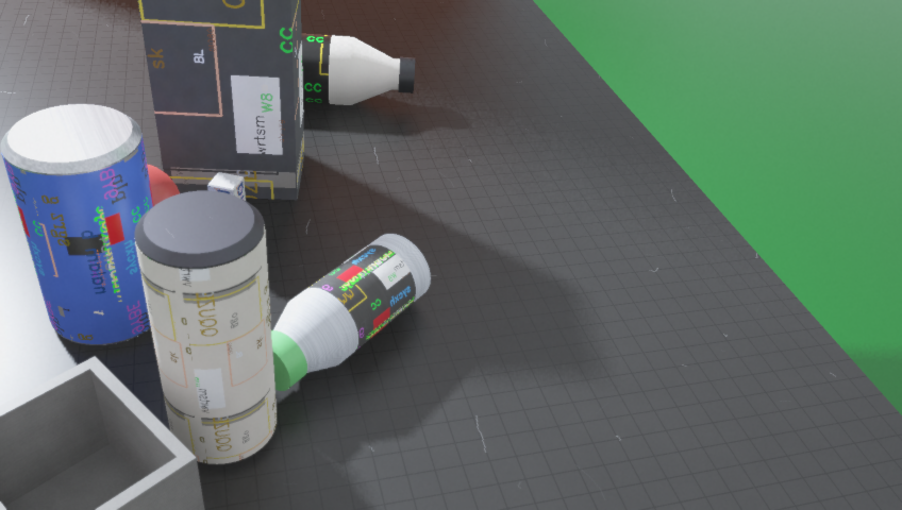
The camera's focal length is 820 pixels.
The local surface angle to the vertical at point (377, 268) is 74 deg.
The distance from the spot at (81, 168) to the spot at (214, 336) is 12 centimetres.
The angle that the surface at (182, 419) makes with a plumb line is 0 deg.
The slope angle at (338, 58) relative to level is 45 deg.
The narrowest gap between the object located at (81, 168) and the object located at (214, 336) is 6 centimetres.
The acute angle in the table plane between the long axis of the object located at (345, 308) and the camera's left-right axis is 55 deg.
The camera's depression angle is 38 deg.
